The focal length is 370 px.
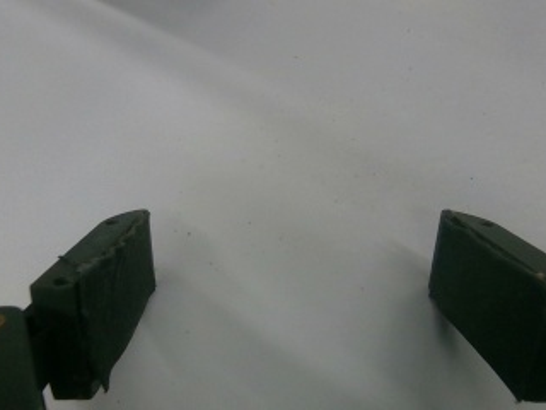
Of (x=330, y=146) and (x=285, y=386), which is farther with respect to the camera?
(x=330, y=146)

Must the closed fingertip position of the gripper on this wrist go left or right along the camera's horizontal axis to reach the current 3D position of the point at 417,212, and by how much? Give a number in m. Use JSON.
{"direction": "right", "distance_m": 0.042}

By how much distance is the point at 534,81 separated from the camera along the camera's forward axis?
0.150 metres

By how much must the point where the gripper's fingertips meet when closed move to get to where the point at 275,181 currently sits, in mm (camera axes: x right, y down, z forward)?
(-3, -16, 10)

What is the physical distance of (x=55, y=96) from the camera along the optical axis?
137 millimetres

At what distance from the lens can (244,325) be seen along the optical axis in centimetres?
10.1

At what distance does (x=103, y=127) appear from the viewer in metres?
0.131

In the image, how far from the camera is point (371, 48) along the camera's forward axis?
0.509 feet

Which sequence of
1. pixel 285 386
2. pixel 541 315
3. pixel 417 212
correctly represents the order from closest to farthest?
pixel 541 315, pixel 285 386, pixel 417 212

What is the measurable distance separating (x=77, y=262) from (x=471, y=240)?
0.079 metres

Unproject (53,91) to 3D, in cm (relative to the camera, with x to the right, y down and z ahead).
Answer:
(-8.5, -4.4, 13.8)

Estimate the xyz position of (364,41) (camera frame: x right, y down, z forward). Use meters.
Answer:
(0.038, -0.068, 0.157)

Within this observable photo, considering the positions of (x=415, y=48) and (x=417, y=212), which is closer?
(x=417, y=212)

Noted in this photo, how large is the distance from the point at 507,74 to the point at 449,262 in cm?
10.7

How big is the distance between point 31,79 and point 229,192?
0.095 metres

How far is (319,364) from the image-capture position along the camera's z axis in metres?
0.097

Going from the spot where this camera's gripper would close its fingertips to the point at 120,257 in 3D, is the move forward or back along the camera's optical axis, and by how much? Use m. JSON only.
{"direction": "back", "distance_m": 0.038}

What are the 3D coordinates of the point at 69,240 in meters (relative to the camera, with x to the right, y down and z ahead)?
(-0.063, 0.011, 0.111)

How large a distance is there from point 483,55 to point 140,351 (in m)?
0.169

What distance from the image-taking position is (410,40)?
15.9 centimetres

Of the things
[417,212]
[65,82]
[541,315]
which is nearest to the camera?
[541,315]

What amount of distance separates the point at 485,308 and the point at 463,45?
0.126 meters

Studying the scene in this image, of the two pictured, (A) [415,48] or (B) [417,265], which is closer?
(B) [417,265]

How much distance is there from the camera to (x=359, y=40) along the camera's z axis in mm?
157

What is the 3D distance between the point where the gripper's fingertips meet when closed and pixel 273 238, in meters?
0.004

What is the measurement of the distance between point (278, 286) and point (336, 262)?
1.9cm

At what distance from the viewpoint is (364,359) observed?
99 millimetres
